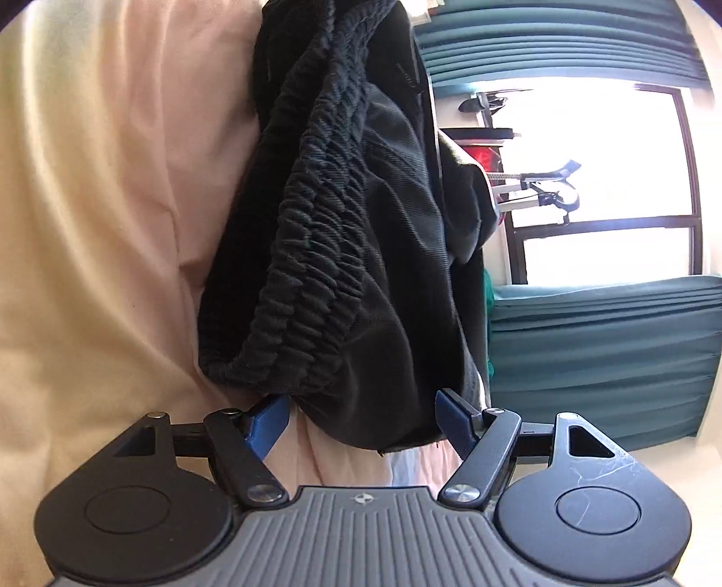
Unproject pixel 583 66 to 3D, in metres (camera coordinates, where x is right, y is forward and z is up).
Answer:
(1.127, 1.106, 1.301)

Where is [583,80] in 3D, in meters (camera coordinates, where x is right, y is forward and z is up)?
(1.141, 1.168, 1.249)

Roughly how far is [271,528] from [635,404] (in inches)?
100.30

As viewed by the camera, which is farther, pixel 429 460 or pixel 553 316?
pixel 553 316

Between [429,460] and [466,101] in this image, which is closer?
[429,460]

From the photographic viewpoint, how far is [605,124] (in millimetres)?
1392

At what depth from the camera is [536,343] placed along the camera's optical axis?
1.793 meters

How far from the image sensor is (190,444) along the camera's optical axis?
87 mm

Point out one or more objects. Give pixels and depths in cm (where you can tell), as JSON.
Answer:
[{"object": "pink bedspread", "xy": [113, 226], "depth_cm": 9.4}, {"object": "gathered elastic waistband", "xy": [312, 253]}]

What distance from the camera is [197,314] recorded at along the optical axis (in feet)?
0.436

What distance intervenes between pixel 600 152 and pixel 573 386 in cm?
145.7

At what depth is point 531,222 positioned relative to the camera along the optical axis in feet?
5.758

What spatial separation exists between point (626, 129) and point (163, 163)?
232.8 centimetres

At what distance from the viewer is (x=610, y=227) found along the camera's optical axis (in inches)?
62.22

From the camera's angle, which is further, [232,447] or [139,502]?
[232,447]

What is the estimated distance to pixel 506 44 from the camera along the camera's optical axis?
3.923 feet

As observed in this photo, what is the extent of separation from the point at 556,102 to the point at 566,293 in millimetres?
1141

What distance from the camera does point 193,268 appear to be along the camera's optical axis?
13.1 centimetres
